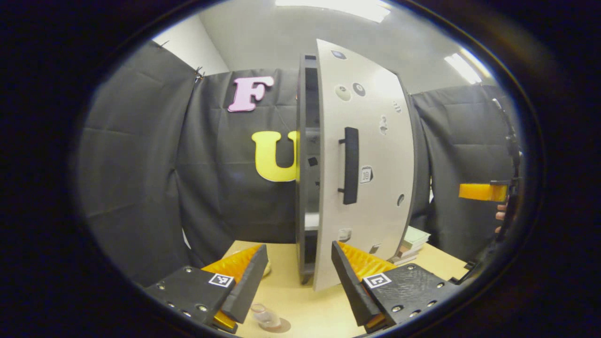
**How far back from the lens is the spot at pixel column 277, row 91?
A. 176.4 centimetres
B. 348.5 centimetres
C. 89.3 centimetres**
C

**how far is the spot at pixel column 194, row 151 from the spot at pixel column 311, row 178 in real life
A. 164.0 centimetres
B. 246.4 centimetres
C. 72.7 centimetres
D. 109.2 centimetres**
C

**Determine whether the spot at pixel column 404, row 246 or the spot at pixel column 194, row 151 is closer to the camera.
A. the spot at pixel column 194, row 151
B. the spot at pixel column 404, row 246**
B

